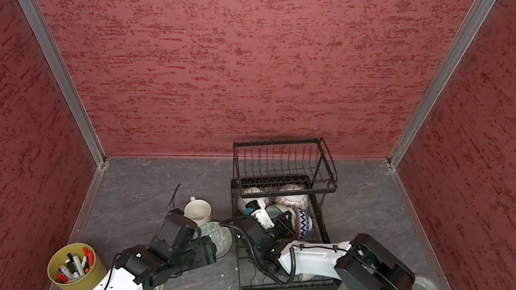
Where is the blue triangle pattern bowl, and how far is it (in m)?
(297, 202), 1.026 m
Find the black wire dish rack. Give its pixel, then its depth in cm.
(277, 167), 94.0 cm
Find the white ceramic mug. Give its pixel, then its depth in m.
(198, 210), 0.999 m
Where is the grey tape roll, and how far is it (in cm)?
(421, 288), 90.3 cm
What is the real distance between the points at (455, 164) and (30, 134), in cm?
124.3
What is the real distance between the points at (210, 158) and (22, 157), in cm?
64.3
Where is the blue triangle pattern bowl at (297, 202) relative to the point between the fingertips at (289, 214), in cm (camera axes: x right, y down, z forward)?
4.5, -3.1, 10.0
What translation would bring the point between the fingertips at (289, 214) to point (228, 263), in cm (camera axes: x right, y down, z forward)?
-18.3, 15.5, 2.8
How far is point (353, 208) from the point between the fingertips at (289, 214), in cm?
30.7
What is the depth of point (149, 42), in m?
0.905
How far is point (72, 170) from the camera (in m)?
1.083
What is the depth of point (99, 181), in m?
1.193
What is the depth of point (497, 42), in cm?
80.0
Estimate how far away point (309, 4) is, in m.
0.826
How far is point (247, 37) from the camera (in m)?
0.887
